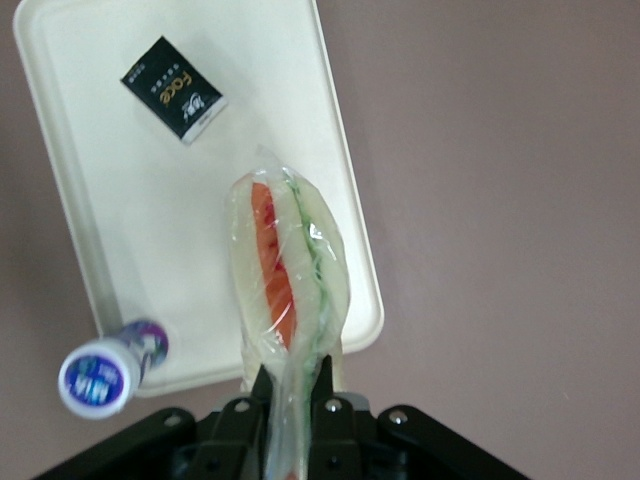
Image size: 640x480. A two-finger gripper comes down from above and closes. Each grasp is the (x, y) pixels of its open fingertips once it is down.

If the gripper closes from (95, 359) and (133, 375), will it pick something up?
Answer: No

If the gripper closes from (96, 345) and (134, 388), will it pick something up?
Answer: No

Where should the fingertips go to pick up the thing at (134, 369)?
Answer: [[84, 330], [145, 402]]

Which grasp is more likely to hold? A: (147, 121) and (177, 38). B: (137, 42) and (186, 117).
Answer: A

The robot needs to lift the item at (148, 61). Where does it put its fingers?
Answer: [[151, 124], [208, 64]]

